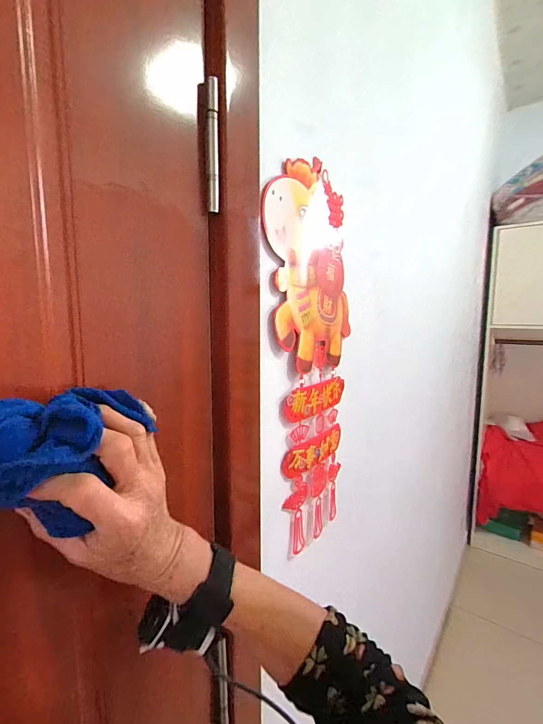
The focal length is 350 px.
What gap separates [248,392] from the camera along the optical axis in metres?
0.426

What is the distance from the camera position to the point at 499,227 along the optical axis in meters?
2.010

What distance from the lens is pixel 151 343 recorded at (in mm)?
332

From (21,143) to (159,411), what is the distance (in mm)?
234

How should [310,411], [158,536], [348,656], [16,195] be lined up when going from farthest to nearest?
[310,411], [348,656], [158,536], [16,195]

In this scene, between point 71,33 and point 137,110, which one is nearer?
point 71,33

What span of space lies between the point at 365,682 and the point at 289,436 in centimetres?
28.4

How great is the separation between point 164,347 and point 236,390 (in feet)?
0.341

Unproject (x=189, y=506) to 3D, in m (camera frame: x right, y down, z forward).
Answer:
(-0.090, 0.158, 0.381)

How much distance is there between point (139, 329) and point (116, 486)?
140 millimetres

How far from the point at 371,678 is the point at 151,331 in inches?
14.13

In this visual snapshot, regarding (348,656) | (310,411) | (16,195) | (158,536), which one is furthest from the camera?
(310,411)

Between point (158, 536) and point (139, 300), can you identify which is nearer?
point (158, 536)

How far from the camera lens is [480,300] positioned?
201.6 centimetres

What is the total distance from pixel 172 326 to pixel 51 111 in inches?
7.25

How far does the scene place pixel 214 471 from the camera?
410 mm

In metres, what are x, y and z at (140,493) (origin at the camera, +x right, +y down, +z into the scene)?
(-0.096, 0.096, 0.254)

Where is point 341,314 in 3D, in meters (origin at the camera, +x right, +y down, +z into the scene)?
(0.125, -0.086, 0.623)

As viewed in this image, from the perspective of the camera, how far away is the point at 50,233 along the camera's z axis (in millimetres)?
257

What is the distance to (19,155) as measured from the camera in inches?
9.33

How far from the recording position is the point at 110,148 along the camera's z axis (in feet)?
0.941

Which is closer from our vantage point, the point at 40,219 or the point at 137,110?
the point at 40,219

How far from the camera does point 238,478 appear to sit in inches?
16.79
